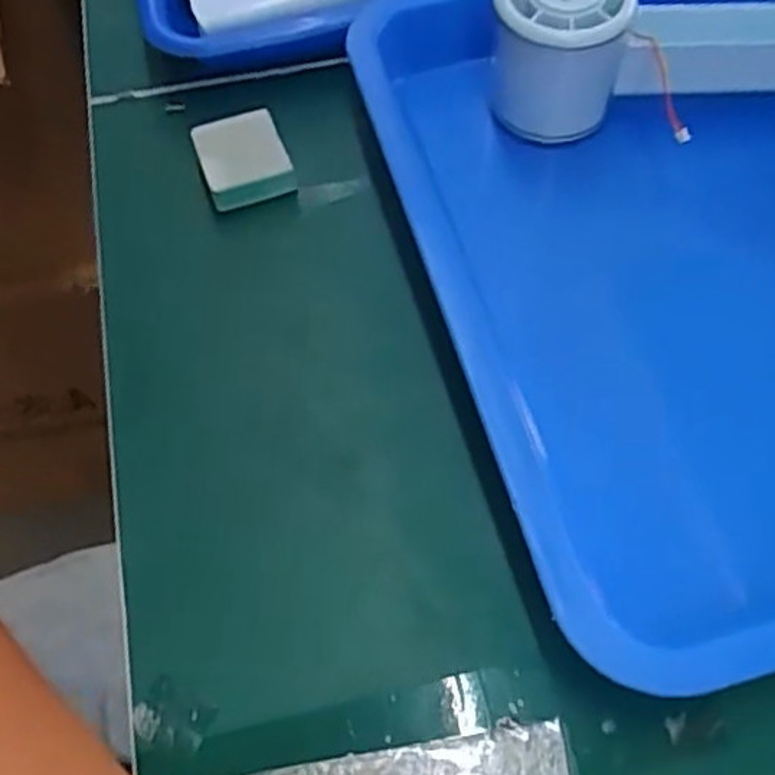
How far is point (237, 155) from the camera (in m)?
0.367
